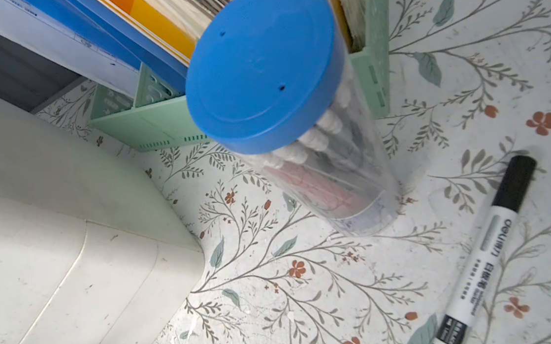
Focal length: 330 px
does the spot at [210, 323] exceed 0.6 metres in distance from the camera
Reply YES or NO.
NO
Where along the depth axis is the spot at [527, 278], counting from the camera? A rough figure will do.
0.25 metres
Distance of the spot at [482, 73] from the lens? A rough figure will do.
0.30 metres
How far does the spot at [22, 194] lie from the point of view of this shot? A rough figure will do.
0.19 metres
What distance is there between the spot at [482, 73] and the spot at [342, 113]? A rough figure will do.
0.21 metres
